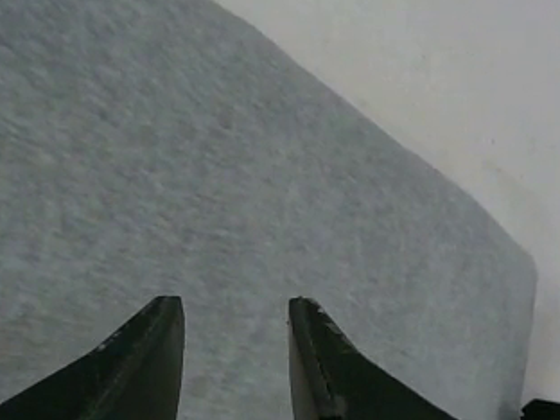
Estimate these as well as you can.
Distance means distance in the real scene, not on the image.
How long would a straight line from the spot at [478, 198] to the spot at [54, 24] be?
~31.5 cm
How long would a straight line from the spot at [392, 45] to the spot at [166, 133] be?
~18.2 cm
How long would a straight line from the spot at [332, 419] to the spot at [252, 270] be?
~20.8 cm
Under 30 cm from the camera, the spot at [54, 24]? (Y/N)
Y
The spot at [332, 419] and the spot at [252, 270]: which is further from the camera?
The spot at [252, 270]
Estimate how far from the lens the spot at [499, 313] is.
~47.5 cm
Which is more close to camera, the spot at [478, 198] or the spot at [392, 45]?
The spot at [392, 45]
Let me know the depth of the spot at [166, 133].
~25.9 cm
